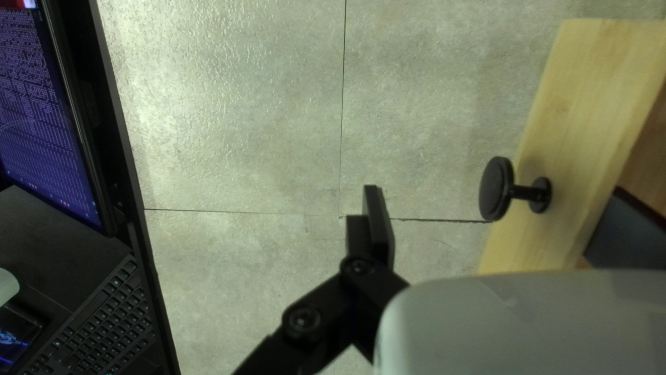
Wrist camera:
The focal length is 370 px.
Comparing how far the lit screen at pixel (49, 118) and the black keyboard at pixel (104, 320) are from the camera, the farther is the black keyboard.
From where the picture was taken, the black edge rail at pixel (120, 139) is about 29.7 cm away.
Seen from the camera, the surface at (178, 175) lies at a depth of 30.9 cm.
Of the surface at (125, 107) and the surface at (596, 219), the more distant from the viewpoint is the surface at (125, 107).
The real-world distance between the lit screen at pixel (49, 118) and the black keyboard at pixel (104, 320) is approximately 43.8 cm.
From the lens, the surface at (51, 174) is about 32.9 cm away.
Measured in 3D, the distance from the black edge rail at pixel (120, 139) to the surface at (178, 175) is 5.2 cm.
